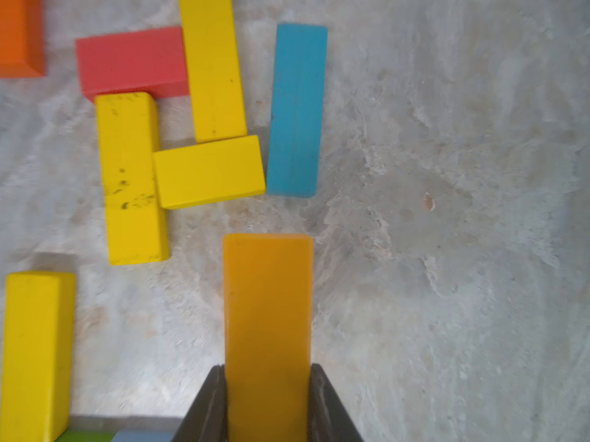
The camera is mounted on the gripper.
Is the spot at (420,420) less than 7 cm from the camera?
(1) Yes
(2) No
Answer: (2)
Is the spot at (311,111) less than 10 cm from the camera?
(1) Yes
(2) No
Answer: (2)
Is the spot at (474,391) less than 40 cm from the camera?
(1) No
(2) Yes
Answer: (2)
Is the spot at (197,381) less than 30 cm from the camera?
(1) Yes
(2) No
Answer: (1)
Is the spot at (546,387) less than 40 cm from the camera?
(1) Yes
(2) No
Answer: (1)
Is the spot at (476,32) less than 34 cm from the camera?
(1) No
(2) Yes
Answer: (2)
